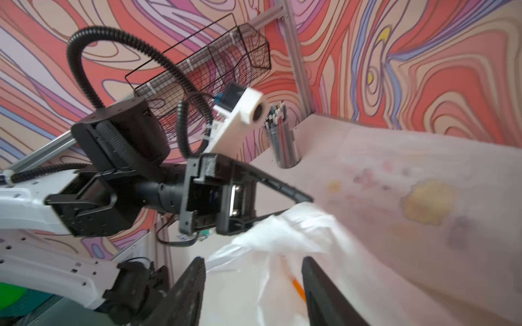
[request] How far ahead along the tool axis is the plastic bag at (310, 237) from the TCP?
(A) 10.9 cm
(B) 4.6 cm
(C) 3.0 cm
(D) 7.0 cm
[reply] (C) 3.0 cm
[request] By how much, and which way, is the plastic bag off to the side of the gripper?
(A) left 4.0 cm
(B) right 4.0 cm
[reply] (B) right 4.0 cm
